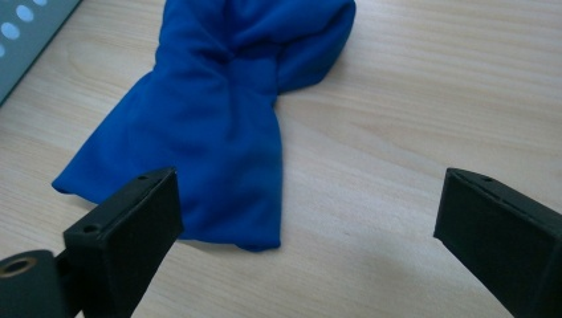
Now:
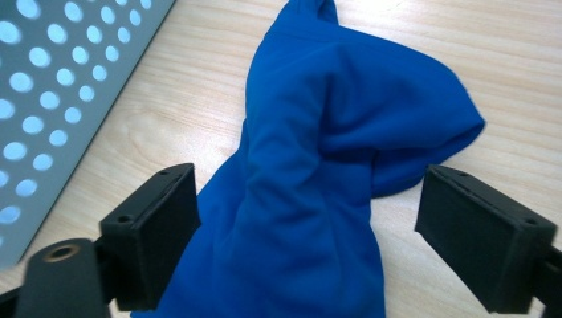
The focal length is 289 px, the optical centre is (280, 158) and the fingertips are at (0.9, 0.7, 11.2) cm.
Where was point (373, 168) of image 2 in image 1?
[277, 63]
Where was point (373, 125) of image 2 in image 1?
[268, 16]
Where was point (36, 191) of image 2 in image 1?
out of view
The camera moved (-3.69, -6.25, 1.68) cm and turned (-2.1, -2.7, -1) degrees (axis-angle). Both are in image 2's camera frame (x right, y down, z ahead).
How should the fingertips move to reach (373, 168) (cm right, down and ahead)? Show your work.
In image 1: (277, 63)
Lens distortion: small
Without the rotation = (277, 63) rotated by (2.1, 2.7, 1) degrees = (292, 51)
Parallax in y = 51 - 168 = -117 px
Pixels from centre = 51 - 158 = -107 px
Depth = (focal length · move down - pixels from centre · move ahead) / parallax = (289 · (-6.25) - (-107) · 1.68) / (-117) = (-1806.25 - (-179.76)) / (-117) = -1626.49 / (-117) = 13.9 cm
Right of the camera = (x - centre x) · depth / focal length = (373 - 280) · 13.9 / 289 = 4.5 cm
Down from the camera = (y - centre y) · depth / focal length = (168 - 158) · 13.9 / 289 = 0.5 cm
Offset = (right, down, depth) - fingertips = (4.5, 0.5, 13.9) - (0.9, 0.7, 11.2) = (3.6, -0.2, 2.7) cm
Between the fingers? no
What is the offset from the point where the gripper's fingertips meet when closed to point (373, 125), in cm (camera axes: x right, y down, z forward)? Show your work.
In image 1: (268, 16)
Lens distortion: small
Without the rotation = (268, 16) rotated by (2.1, 2.7, 1) degrees = (284, 3)
Parallax in y = 3 - 125 = -122 px
Pixels from centre = 3 - 158 = -155 px
Depth = (focal length · move down - pixels from centre · move ahead) / parallax = (289 · (-6.25) - (-155) · 1.68) / (-122) = (-1806.25 - (-260.4)) / (-122) = -1545.85 / (-122) = 12.7 cm
Right of the camera = (x - centre x) · depth / focal length = (373 - 280) · 12.7 / 289 = 4.1 cm
Down from the camera = (y - centre y) · depth / focal length = (125 - 158) · 12.7 / 289 = -1.5 cm
Offset = (right, down, depth) - fingertips = (4.1, -1.5, 12.7) - (0.9, 0.7, 11.2) = (3.2, -2.2, 1.5) cm
Between the fingers? no
